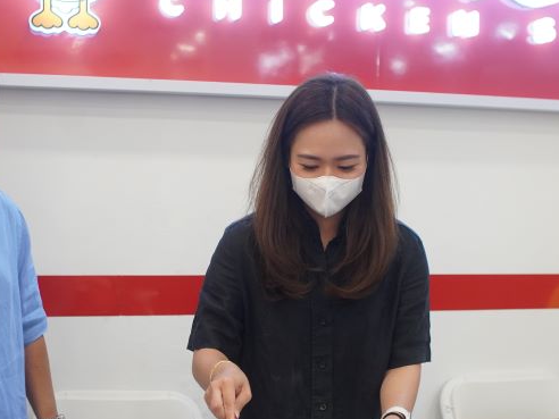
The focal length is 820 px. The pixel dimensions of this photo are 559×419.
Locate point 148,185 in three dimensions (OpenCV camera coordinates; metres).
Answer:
(-0.48, -0.08, 3.01)

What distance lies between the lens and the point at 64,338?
9.67 ft

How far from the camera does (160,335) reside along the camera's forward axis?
302cm

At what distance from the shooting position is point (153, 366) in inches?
119

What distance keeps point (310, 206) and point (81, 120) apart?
1313 mm

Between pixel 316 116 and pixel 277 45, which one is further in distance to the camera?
pixel 277 45

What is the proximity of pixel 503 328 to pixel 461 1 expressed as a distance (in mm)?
1322

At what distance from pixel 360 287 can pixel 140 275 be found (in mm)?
1277

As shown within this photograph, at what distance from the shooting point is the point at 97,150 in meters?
2.96

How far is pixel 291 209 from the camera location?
200 centimetres

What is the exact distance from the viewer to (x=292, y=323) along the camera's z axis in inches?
77.7

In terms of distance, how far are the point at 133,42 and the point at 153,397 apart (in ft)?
4.16

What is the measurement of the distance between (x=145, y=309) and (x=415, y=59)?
140cm

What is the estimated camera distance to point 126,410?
114 inches

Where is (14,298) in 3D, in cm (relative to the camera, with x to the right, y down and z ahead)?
(-69, 23, 215)

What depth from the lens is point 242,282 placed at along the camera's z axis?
6.57 ft

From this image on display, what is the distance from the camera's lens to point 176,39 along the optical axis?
2978 mm

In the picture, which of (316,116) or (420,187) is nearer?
(316,116)

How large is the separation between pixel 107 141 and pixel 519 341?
1850 mm

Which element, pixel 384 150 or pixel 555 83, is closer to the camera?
pixel 384 150

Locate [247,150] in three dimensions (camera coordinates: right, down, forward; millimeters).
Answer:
(-120, -218, 3097)
